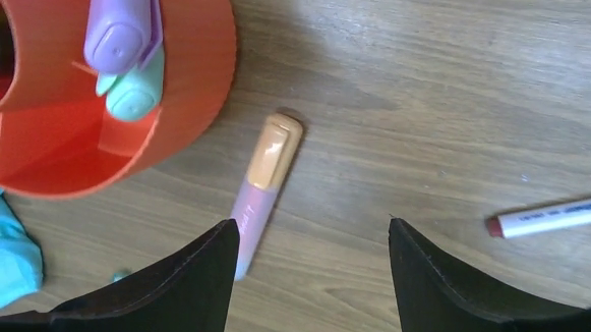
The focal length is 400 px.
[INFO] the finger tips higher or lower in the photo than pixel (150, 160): lower
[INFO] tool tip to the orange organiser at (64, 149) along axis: 72 mm
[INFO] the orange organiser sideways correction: left: 138 mm
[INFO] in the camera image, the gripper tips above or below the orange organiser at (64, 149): below
